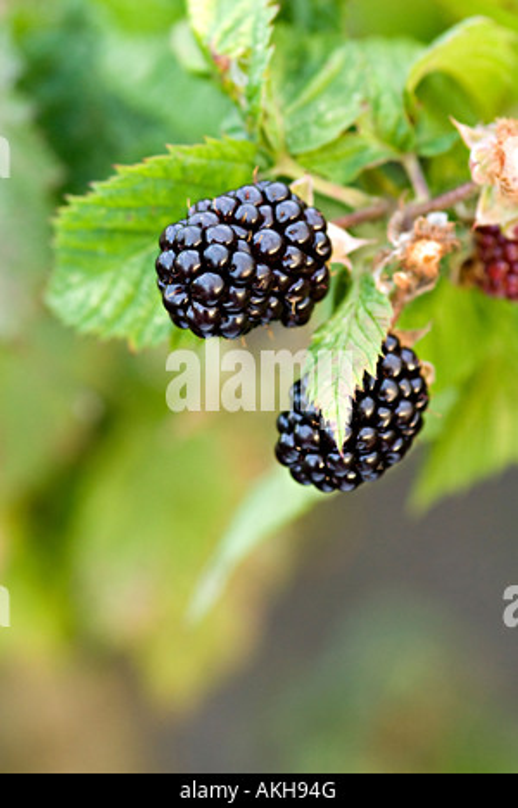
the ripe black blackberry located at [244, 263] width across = 19 millimeters
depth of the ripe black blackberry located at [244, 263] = 205 millimeters
